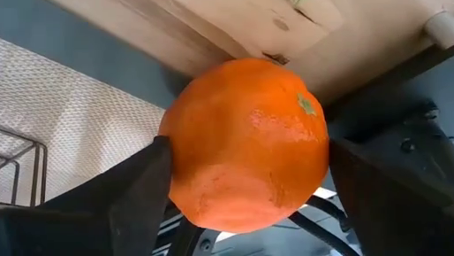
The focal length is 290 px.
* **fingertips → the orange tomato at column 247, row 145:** 1.8 cm
